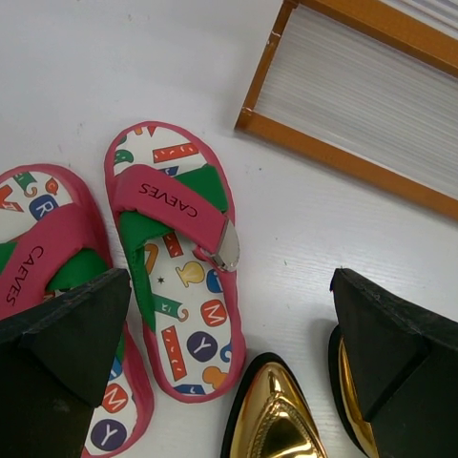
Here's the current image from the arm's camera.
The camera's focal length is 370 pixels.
Question: Sideways, where's the gold loafer near (271, 424) compared to the fingertips? [cm]
Answer: right: 2.8cm

